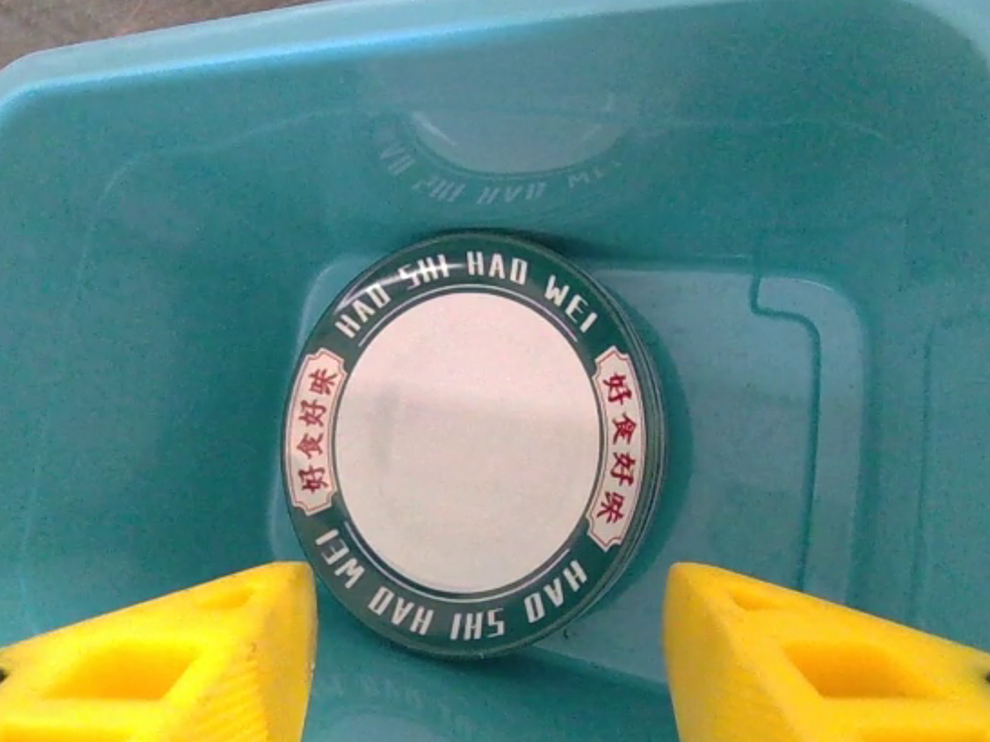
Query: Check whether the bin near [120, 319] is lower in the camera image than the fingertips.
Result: no
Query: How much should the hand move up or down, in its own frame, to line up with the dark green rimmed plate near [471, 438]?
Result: 11.1cm down
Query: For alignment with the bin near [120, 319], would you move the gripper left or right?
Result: left
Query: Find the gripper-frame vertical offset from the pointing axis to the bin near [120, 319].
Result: 5.6cm down
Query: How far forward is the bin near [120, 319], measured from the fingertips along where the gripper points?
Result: 20.6cm
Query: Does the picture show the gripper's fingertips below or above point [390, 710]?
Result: above
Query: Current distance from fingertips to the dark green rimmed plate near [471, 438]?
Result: 22.7cm
